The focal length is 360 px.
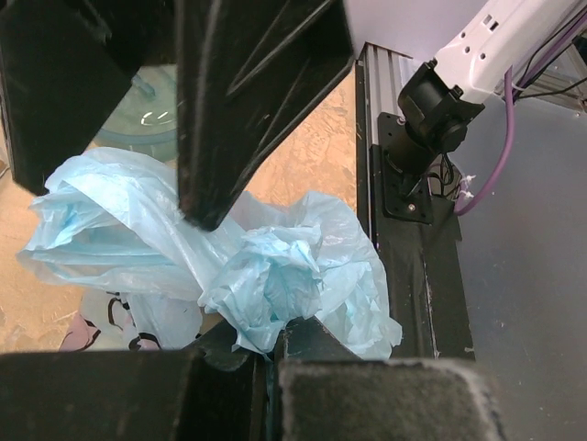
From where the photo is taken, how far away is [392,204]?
1.549 feet

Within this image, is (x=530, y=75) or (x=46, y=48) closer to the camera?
(x=46, y=48)

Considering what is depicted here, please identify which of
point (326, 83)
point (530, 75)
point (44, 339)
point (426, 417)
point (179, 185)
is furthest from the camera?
point (530, 75)

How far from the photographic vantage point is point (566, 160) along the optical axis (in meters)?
0.648

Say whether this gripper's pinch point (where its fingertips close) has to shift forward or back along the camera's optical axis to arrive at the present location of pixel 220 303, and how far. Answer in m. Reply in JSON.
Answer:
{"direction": "back", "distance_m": 0.064}

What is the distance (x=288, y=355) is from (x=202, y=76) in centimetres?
6.5

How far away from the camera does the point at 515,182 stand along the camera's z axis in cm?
57.5

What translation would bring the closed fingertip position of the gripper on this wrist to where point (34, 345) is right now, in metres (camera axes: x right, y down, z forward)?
(-0.214, 0.078, 0.148)

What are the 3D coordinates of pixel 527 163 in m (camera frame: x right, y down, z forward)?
(0.395, -0.104, 0.612)

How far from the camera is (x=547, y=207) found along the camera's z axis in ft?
1.847

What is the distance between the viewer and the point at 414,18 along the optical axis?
0.636m

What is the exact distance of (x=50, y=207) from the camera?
105 millimetres

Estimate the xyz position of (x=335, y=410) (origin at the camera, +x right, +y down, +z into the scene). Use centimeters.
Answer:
(0.3, 1.6, 3.1)

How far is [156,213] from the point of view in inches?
4.04

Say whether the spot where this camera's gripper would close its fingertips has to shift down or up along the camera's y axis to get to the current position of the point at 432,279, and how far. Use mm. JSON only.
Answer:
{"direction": "down", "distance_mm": 44}

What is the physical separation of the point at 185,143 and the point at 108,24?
10.9 cm

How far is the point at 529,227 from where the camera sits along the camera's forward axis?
0.527m

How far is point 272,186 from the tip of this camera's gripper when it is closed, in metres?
0.311

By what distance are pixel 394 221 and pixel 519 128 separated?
391 millimetres

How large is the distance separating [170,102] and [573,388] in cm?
60.4

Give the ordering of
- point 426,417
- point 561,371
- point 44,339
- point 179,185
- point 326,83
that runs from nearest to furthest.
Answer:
point 426,417, point 179,185, point 326,83, point 44,339, point 561,371

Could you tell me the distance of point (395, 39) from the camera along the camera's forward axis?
0.672 m

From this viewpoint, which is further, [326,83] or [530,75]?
[530,75]

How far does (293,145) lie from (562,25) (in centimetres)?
50.9

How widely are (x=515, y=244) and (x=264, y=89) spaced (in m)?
0.510

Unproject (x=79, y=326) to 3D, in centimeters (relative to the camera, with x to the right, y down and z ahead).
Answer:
(-19.1, 8.9, 30.6)
